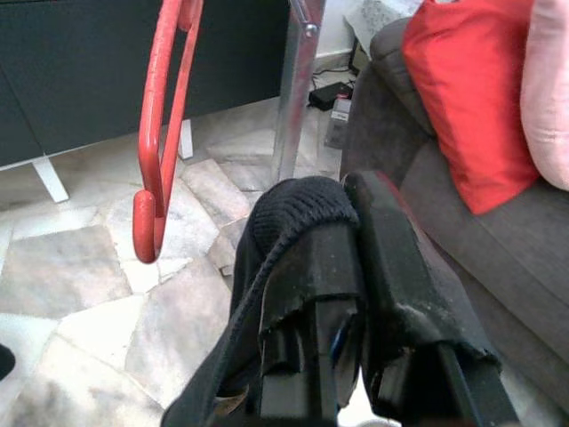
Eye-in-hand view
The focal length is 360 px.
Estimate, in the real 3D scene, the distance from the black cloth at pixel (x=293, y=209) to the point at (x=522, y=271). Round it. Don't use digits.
Sixty-eight centimetres

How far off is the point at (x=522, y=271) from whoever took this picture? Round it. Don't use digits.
Sixty-one centimetres

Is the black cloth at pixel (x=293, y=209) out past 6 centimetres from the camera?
Yes

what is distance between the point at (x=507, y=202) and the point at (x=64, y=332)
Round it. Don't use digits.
Ninety centimetres

